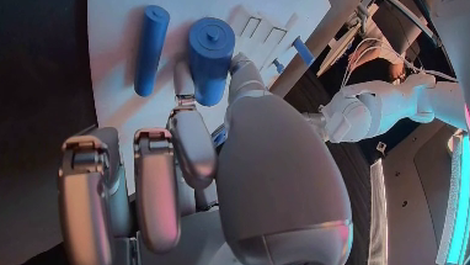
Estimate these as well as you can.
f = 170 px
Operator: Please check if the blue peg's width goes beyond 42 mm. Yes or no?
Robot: No.
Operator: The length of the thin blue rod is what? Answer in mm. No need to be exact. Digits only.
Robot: 50
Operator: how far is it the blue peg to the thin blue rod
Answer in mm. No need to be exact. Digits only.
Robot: 37
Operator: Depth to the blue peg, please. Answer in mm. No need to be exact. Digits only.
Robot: 105
